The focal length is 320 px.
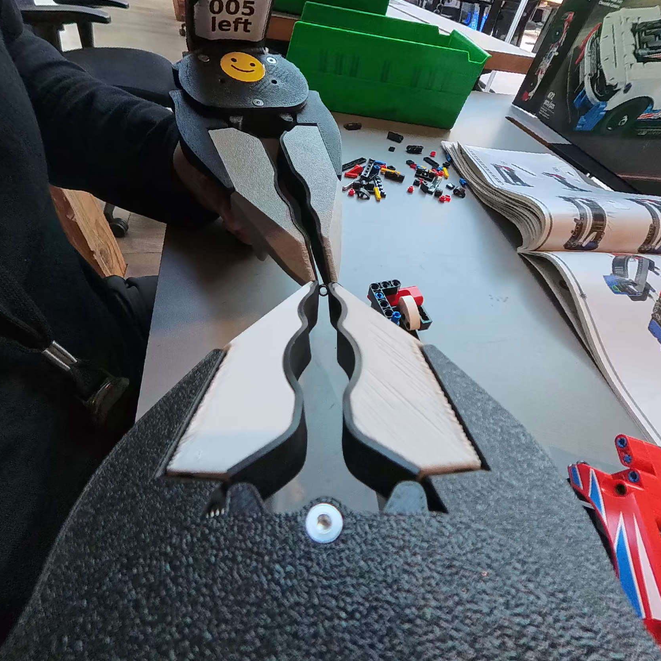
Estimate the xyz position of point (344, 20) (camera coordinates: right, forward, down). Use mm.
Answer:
(26, 552, -559)

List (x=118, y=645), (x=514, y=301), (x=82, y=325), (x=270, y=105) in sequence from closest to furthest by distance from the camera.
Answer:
1. (x=118, y=645)
2. (x=270, y=105)
3. (x=82, y=325)
4. (x=514, y=301)

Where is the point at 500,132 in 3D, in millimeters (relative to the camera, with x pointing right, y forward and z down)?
(301, 555, -352)

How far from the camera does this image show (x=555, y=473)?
0.065 metres

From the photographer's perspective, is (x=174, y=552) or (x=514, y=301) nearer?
(x=174, y=552)

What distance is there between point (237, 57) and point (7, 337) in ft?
0.621

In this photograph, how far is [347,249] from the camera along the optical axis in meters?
0.293

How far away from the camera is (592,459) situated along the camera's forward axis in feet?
0.651

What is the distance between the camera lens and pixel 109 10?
3.186 m

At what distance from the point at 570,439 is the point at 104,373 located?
0.281m

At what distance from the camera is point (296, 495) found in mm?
164

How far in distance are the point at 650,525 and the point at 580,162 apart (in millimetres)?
589

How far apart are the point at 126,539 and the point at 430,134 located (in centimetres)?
59.8

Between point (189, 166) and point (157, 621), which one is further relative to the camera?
point (189, 166)

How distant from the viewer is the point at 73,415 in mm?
174

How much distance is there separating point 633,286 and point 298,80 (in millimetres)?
314

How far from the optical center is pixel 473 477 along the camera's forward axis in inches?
2.53

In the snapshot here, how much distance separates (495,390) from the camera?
0.220 meters

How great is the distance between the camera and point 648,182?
0.456 m

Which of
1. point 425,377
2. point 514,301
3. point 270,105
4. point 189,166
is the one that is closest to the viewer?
point 425,377

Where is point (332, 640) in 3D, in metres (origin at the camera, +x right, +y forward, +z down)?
(0.000, 0.042, 0.039)

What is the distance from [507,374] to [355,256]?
6.05 inches
